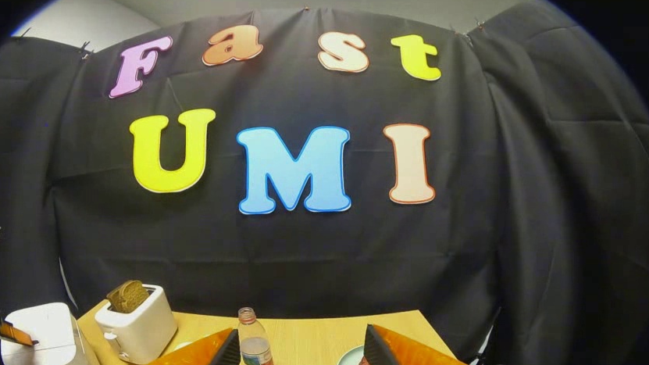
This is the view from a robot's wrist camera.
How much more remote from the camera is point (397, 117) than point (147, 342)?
47.1 centimetres
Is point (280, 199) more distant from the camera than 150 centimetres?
No
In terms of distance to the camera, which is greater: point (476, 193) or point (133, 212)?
Point (476, 193)
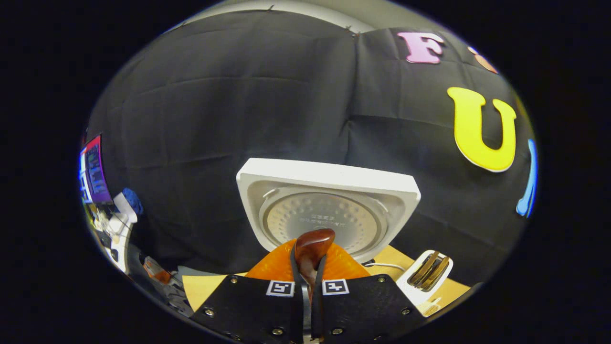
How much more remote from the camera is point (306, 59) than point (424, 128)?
16.3 centimetres
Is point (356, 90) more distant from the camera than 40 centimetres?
Yes
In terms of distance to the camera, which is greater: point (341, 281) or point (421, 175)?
Point (421, 175)
